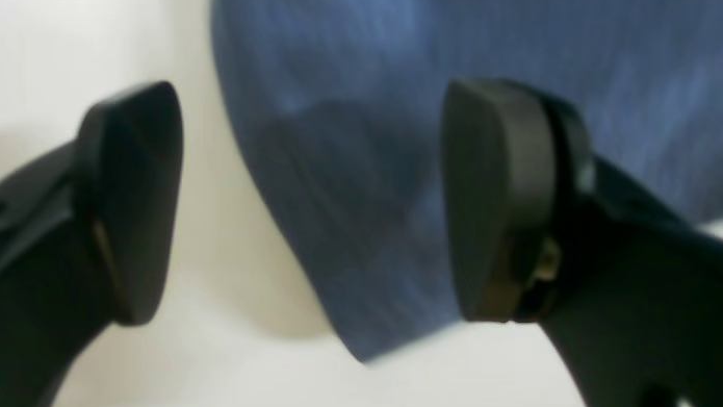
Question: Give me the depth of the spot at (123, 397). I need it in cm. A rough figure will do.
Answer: 22 cm

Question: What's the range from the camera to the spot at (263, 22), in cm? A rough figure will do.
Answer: 16 cm

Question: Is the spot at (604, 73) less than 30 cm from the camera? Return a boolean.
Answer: True

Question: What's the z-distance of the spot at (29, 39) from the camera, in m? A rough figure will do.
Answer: 0.17 m

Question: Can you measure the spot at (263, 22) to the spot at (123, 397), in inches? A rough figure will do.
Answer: 6 in

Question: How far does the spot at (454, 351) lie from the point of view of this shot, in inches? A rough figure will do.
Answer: 8 in

